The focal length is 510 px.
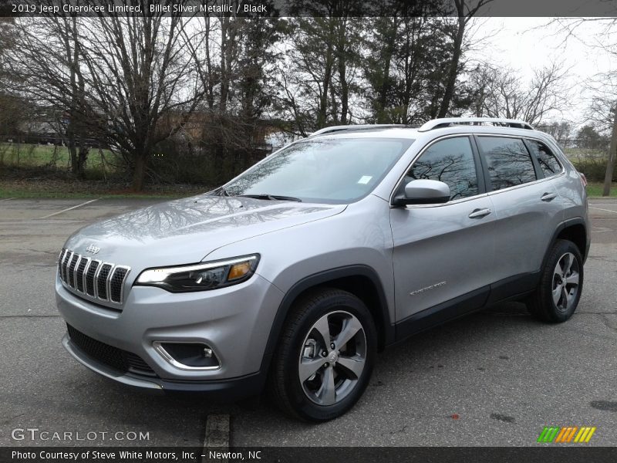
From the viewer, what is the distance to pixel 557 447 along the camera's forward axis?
107 inches

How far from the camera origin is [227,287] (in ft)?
8.14

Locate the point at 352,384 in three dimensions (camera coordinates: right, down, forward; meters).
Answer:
(0.26, 0.91, 3.05)

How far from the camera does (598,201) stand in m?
19.9

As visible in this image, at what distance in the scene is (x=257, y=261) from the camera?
8.38 ft

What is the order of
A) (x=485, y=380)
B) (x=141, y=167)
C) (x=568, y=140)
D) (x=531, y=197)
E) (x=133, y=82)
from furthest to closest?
1. (x=568, y=140)
2. (x=141, y=167)
3. (x=133, y=82)
4. (x=531, y=197)
5. (x=485, y=380)

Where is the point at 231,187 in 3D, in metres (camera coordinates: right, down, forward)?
(-0.62, -0.36, 4.15)

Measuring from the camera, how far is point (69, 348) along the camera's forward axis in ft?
10.0

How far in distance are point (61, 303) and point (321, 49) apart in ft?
80.5

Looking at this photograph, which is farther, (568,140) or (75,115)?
(568,140)

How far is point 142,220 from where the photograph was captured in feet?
10.5

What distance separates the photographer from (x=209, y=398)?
2.50m

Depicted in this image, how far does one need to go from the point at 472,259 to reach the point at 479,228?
0.24 metres

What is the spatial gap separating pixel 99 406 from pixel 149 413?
1.10 ft

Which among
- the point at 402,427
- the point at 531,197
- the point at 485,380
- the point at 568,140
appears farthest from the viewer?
the point at 568,140

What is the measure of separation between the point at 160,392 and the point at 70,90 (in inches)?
746

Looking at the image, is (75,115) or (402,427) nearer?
(402,427)

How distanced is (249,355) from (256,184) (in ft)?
5.68

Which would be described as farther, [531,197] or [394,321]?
[531,197]

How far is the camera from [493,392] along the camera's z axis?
3.33 m

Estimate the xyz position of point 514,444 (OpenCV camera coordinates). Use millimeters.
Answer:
(1103, 1136, 2750)

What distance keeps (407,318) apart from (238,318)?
1.27 metres

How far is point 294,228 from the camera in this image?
2771 mm
